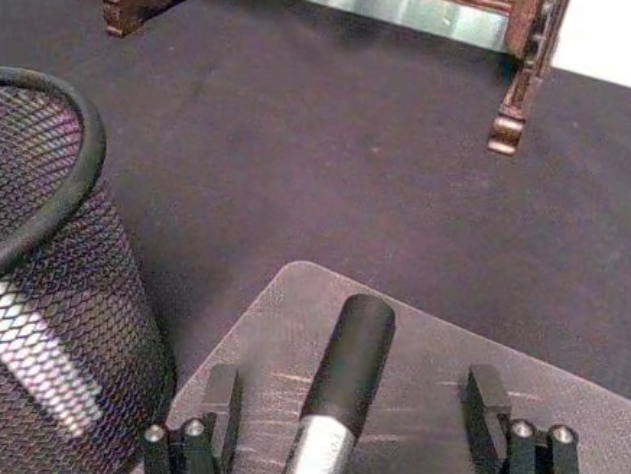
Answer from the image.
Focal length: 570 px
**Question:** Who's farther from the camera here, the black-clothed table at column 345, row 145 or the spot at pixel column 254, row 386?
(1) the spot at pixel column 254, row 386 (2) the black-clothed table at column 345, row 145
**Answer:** (2)

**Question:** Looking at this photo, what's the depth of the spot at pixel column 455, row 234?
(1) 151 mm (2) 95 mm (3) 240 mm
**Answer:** (3)

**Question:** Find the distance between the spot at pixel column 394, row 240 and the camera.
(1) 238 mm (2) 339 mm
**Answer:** (1)

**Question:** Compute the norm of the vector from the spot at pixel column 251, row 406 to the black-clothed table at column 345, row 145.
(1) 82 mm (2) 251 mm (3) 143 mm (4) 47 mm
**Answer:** (3)

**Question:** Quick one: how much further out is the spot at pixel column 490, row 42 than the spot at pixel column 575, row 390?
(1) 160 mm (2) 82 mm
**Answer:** (1)

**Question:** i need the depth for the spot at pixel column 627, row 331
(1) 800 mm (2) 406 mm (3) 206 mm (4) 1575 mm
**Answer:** (3)

